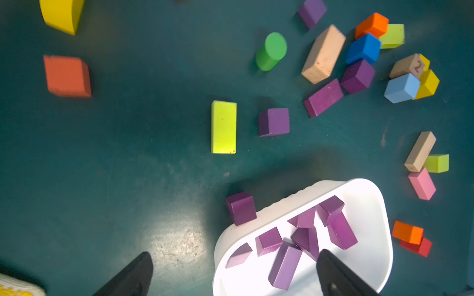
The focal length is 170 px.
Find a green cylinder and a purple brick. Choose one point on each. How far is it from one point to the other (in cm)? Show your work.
Green cylinder: pixel (272, 51), depth ≈ 19.9 cm
Purple brick: pixel (284, 268), depth ≈ 24.1 cm
Gap across the image ≈ 27.0 cm
Depth gap = 24.1 - 19.9 = 4.2 cm
Distance = sqrt(gap across the image^2 + depth gap^2) = sqrt(27.0^2 + 4.2^2) = 27.3 cm
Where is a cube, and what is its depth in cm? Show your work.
Location: (274, 118)
Opposite edges: (258, 123), (289, 121)
Size in pixels = sqrt((289 - 258)^2 + (123 - 121)^2) = 31 px
Real size ≈ 3.9 cm
Distance from the camera = focal length * real size / size in pixels = 170 * 3.9 / 31 = 21.4 cm
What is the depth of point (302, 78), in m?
0.25
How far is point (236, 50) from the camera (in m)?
0.22
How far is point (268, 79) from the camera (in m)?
0.23
